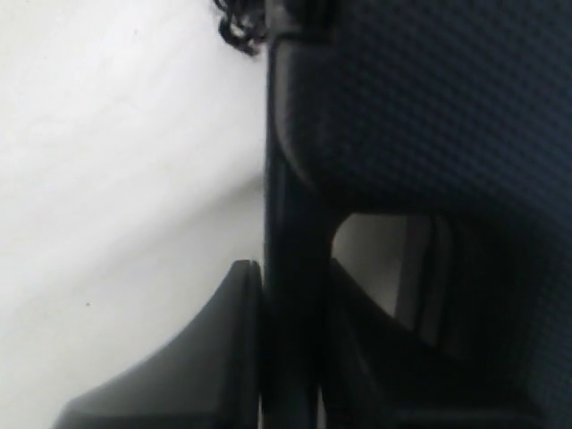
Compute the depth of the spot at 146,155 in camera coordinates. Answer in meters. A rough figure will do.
about 0.18 meters
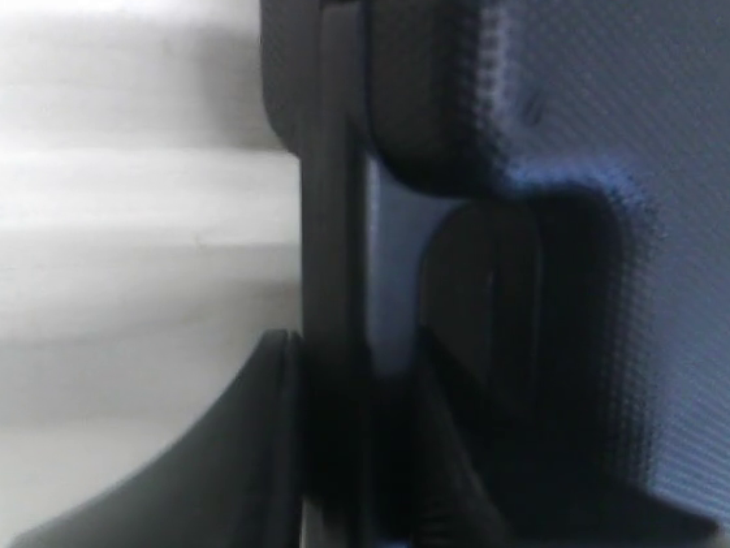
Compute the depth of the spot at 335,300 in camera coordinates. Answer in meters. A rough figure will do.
about 0.09 meters
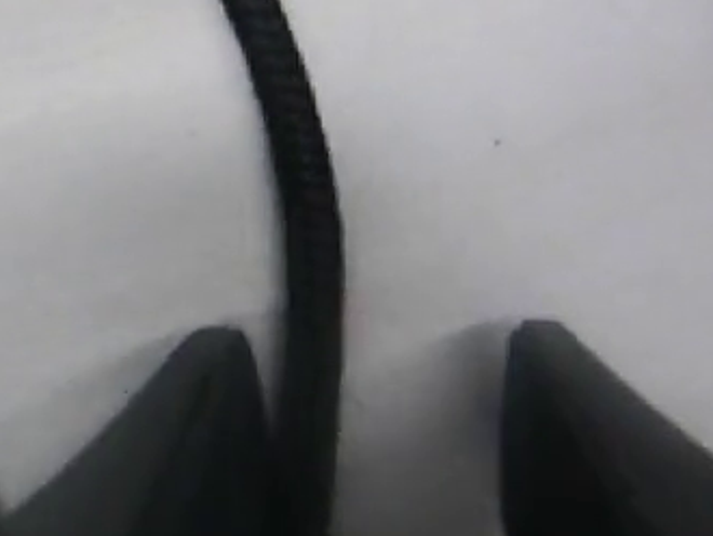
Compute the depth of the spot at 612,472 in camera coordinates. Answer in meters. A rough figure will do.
about 0.09 meters
